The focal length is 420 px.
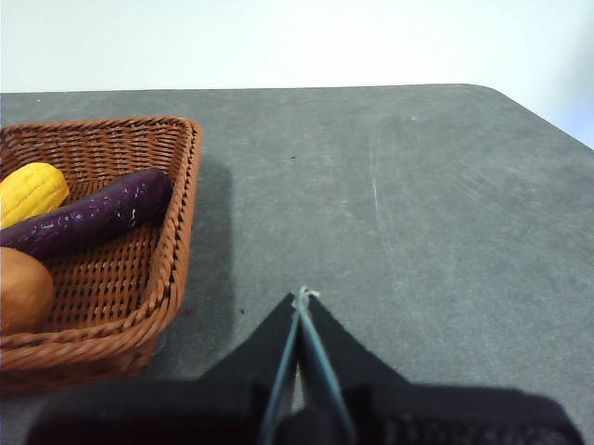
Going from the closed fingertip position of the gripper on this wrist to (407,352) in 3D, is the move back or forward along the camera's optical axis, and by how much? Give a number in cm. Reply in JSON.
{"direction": "forward", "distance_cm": 12.9}

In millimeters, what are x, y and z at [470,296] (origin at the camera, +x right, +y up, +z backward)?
(121, -55, -306)

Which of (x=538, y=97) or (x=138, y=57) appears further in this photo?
(x=538, y=97)

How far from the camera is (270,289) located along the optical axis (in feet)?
1.003

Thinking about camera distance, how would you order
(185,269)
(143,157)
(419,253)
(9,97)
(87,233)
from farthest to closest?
1. (9,97)
2. (143,157)
3. (419,253)
4. (87,233)
5. (185,269)

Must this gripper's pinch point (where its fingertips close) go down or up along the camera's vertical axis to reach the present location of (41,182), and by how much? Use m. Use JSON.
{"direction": "up", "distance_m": 0.056}

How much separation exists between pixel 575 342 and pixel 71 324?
1.058 ft

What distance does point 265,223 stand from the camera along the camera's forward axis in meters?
0.376

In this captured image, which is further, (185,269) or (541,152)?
(541,152)

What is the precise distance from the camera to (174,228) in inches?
10.08

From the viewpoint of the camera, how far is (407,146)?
526 mm

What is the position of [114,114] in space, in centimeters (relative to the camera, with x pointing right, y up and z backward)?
(-26.6, 15.0, -59.0)

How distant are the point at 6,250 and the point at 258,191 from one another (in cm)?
23.0

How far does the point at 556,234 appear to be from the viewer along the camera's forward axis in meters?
0.375

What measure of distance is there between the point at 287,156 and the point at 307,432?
0.439 metres

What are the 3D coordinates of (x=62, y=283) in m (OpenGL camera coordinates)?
(-0.167, -0.043, -0.290)

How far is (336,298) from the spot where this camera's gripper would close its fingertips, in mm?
170

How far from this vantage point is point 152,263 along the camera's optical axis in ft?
1.008

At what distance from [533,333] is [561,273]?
0.080m

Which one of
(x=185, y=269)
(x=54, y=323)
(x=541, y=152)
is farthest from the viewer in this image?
(x=541, y=152)

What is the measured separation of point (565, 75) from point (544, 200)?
1.564 ft

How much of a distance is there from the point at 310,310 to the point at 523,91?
0.813 meters

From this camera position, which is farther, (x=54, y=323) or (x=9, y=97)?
(x=9, y=97)

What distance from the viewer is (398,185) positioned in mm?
440

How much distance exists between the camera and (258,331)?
0.326 feet

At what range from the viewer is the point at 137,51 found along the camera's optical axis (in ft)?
2.151

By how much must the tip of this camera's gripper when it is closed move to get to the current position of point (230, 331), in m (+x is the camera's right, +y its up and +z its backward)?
(-0.048, -0.046, -0.139)
